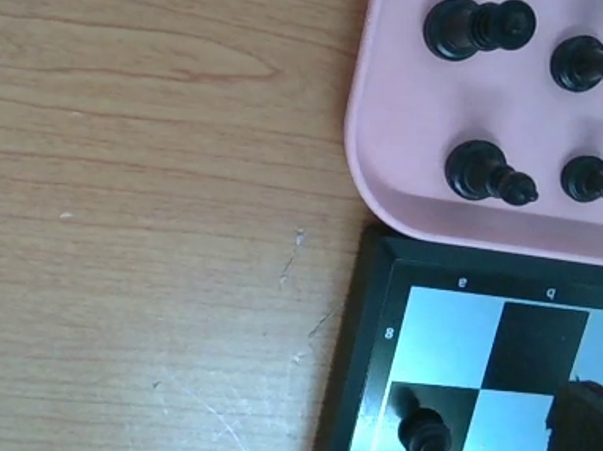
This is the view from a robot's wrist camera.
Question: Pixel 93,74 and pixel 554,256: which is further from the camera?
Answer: pixel 554,256

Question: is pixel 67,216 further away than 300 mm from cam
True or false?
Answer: false

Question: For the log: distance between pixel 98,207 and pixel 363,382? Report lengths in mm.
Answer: 101

